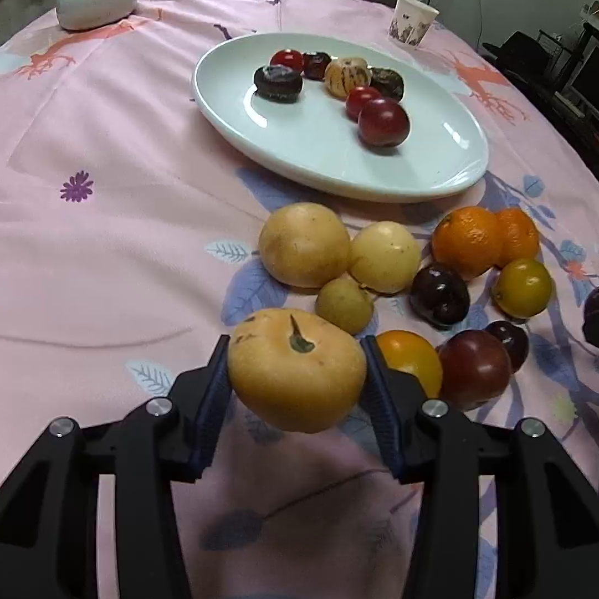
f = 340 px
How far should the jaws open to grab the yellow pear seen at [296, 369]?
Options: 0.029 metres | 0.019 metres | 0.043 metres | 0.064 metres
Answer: 0.043 metres
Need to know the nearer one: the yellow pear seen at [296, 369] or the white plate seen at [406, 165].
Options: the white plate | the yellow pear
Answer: the yellow pear
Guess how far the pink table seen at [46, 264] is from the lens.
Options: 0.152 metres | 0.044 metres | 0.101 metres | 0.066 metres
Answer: 0.152 metres
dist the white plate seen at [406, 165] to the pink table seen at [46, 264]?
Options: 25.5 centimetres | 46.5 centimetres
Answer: 25.5 centimetres
